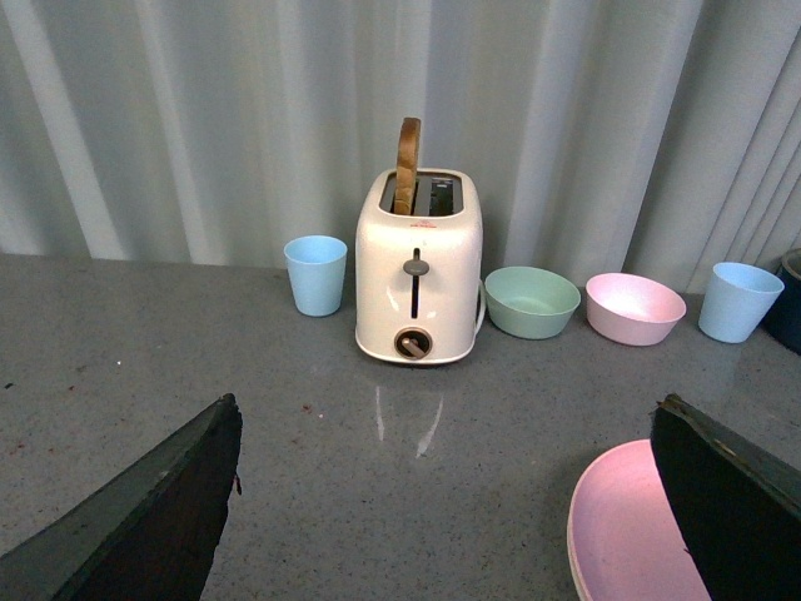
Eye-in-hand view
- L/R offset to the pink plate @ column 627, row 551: right by 16.2 cm
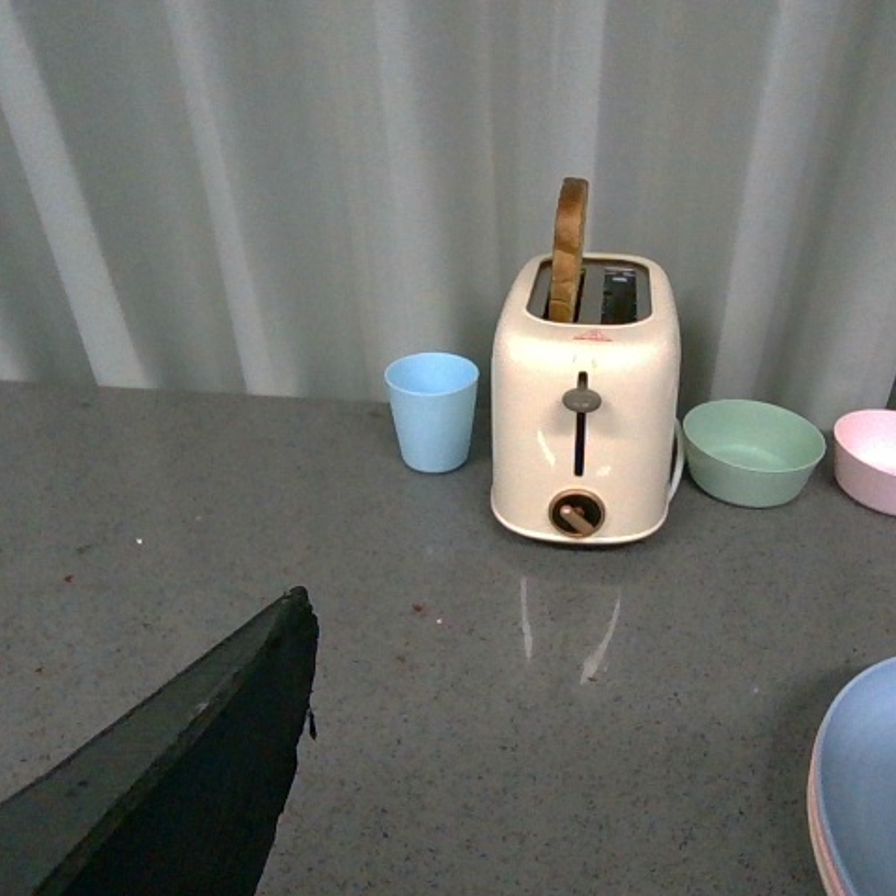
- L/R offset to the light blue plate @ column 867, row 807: right by 15.1 cm
